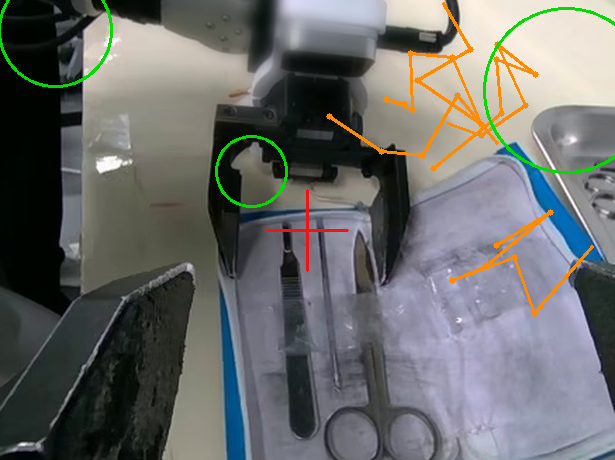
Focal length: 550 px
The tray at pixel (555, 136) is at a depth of 16 in.
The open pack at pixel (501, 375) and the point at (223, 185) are 7 in apart.
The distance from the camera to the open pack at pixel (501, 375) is 10 in.
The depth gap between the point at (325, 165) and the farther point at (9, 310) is 3 in.
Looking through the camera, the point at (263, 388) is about 10 in away.
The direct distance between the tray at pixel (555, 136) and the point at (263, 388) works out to 11 in.
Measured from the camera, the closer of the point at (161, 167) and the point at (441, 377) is the point at (441, 377).
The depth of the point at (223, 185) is 11 in.
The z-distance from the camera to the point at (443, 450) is 9 in.
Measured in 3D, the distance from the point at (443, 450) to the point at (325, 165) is 7 in.
